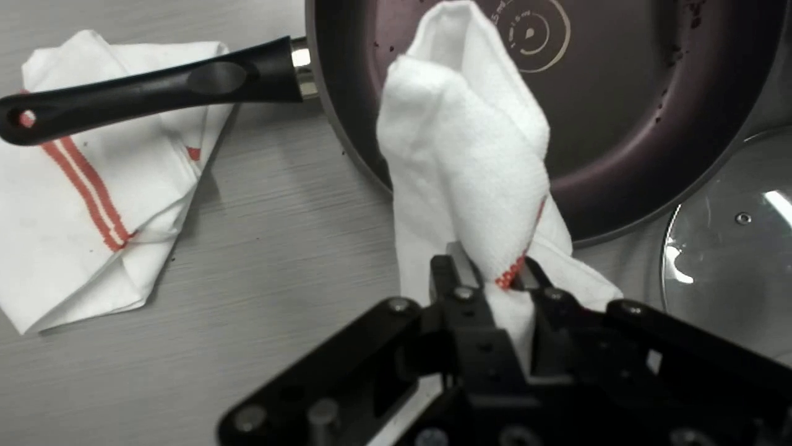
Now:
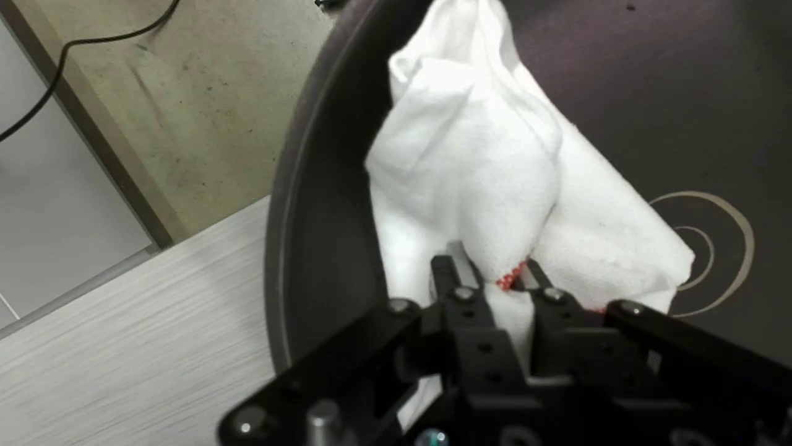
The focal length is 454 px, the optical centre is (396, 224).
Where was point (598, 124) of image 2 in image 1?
out of view
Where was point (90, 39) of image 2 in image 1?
out of view
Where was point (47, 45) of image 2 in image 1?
out of view
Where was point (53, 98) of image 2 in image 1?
out of view
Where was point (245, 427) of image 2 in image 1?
on the gripper
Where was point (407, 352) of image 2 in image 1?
on the gripper
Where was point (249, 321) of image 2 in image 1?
out of view
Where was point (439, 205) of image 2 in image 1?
moved
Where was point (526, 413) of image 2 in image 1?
on the gripper
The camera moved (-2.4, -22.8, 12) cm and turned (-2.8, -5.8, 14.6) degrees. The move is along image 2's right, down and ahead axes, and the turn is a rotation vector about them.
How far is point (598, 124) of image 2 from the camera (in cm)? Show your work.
In image 1: out of view, so can't triangulate
Depth ~ 18.4 cm
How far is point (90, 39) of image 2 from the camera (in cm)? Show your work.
In image 1: out of view, so can't triangulate
Depth ~ 107.2 cm
